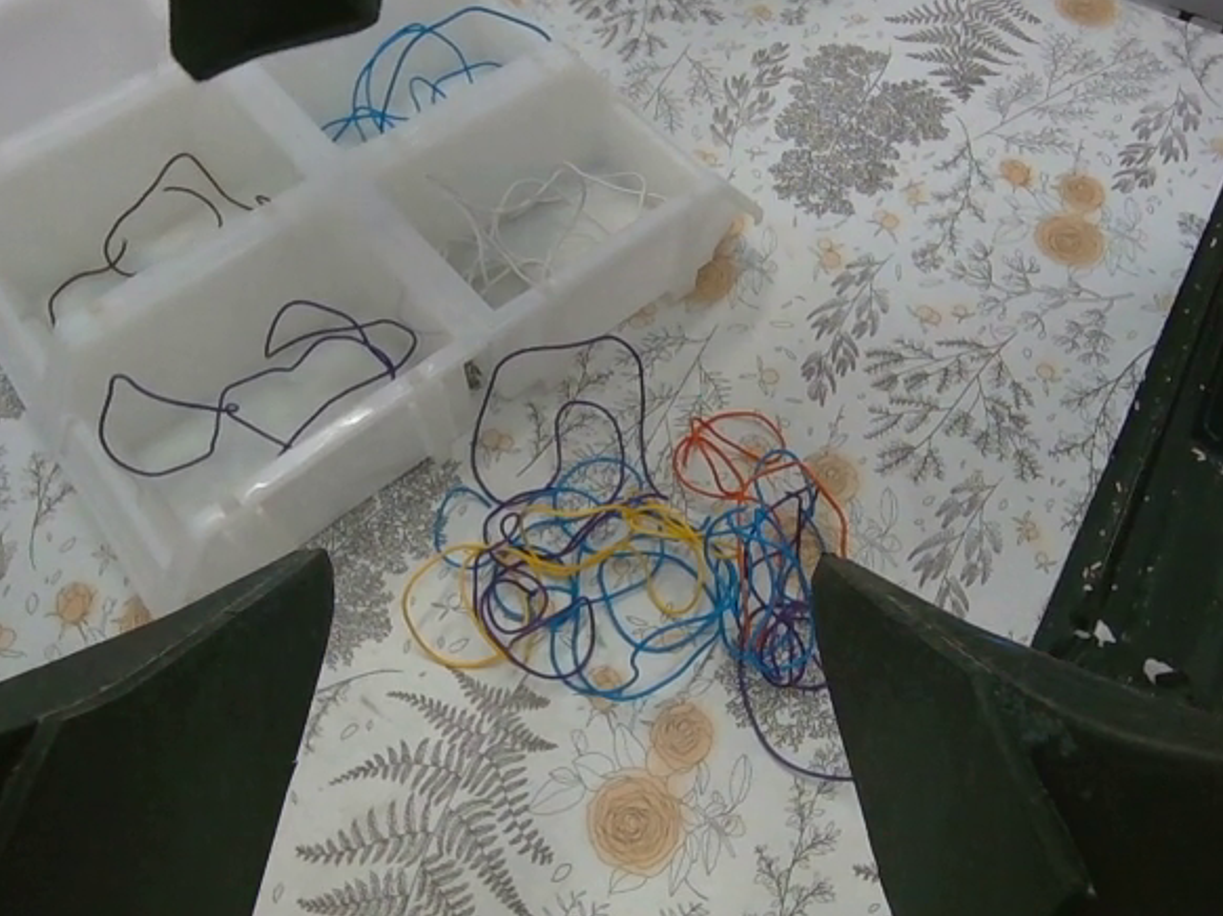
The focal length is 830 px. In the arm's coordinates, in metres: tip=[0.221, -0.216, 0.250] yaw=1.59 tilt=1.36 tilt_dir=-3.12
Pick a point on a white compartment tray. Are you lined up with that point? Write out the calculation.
White compartment tray: pixel (234, 307)
Going straight down, the gripper lands at: (575, 763)
Error right in the picture ≈ -0.163 m
Error up in the picture ≈ 0.196 m
Picture right, in the arm's axes = (cos(yaw), sin(yaw)) = (cos(1.59), sin(1.59)) = (-0.019, 1.000)
Picture up, in the arm's axes = (-sin(yaw), cos(yaw)) = (-1.000, -0.019)
Move = error right · picture right + error up · picture up = -0.163 · (-0.019, 1.000) + 0.196 · (-1.000, -0.019) = (-0.193, -0.167) m
New position = tip + move = (0.221, -0.216) + (-0.193, -0.167) = (0.028, -0.383) m
Length of the move = √((-0.193)² + (-0.167)²) = 0.255 m
Lined up (within 0.02 m)? 0.255 ≥ 0.02, so no
